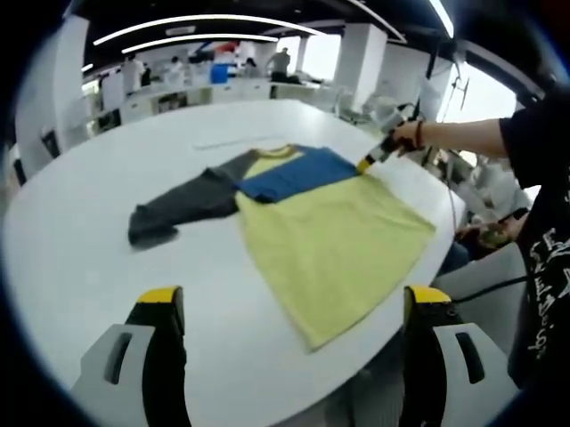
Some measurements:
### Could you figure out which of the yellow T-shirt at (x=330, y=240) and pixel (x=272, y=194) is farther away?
pixel (x=272, y=194)

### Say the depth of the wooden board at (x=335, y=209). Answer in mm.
no wooden board in this image

